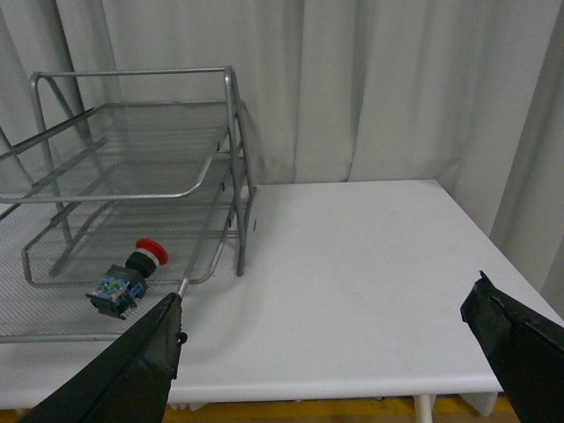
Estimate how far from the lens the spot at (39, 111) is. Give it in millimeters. ~539 millimeters
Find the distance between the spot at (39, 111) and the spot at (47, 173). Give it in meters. ~0.138 meters
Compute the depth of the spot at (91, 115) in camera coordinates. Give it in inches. ~24.2 inches
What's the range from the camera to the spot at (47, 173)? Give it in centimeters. ~47.1 centimeters
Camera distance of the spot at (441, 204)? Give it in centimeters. ~66.7 centimeters
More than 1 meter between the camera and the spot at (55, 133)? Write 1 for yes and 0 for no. 0
